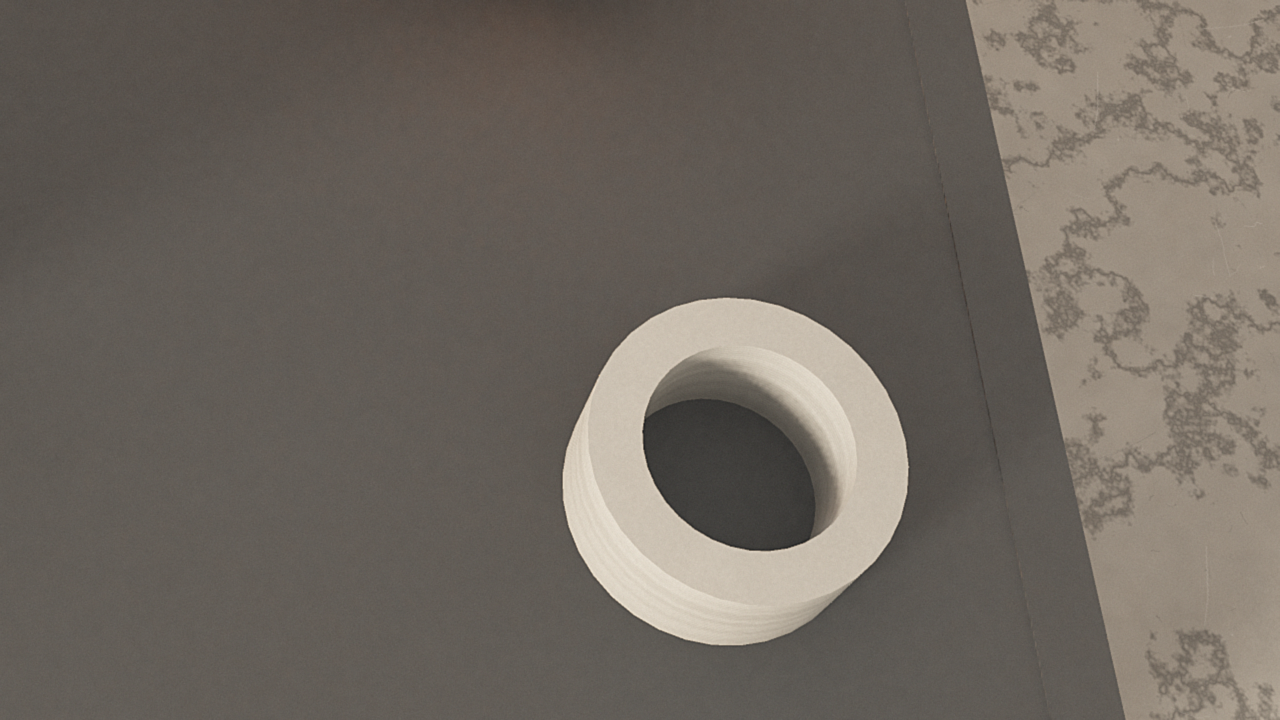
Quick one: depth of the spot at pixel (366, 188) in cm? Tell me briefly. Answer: The depth is 26.5 cm.
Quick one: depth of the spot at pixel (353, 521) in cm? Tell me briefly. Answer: The depth is 24.0 cm.
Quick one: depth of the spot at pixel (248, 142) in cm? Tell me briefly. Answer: The depth is 26.4 cm.
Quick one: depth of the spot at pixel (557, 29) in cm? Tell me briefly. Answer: The depth is 28.7 cm.
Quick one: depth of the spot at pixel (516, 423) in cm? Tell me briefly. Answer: The depth is 25.3 cm.
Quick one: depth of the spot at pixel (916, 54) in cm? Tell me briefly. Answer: The depth is 30.2 cm.
